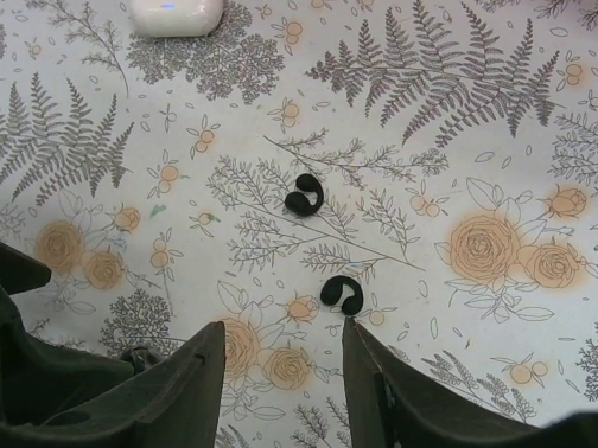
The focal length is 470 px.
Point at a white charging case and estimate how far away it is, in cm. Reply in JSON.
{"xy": [166, 11], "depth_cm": 31.6}
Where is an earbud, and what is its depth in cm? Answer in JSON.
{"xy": [296, 203], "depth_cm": 29.5}
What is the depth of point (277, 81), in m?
0.320
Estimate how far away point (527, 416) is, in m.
0.269
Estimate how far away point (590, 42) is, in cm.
28.5
